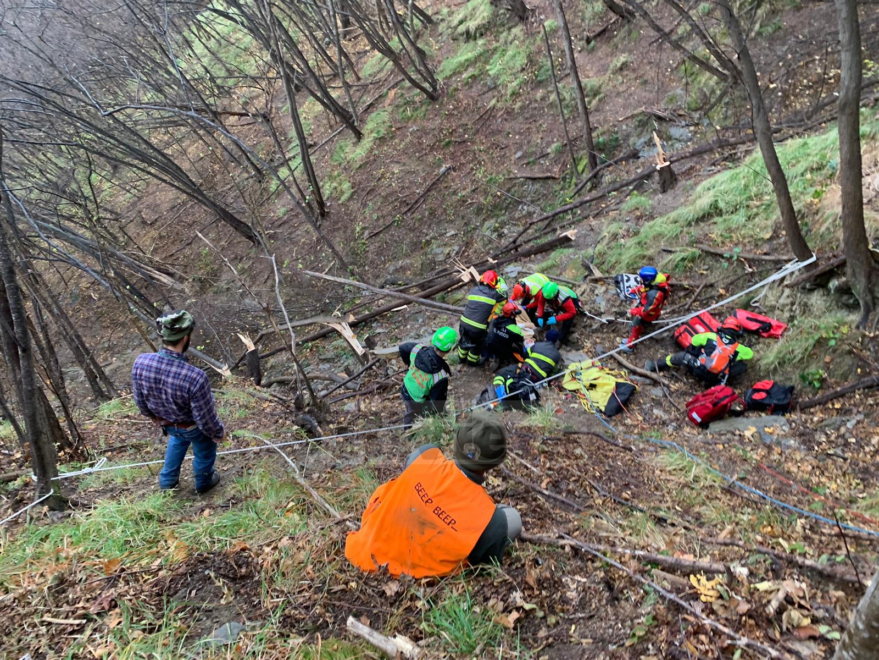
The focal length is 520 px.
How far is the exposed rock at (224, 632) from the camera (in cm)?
270.3
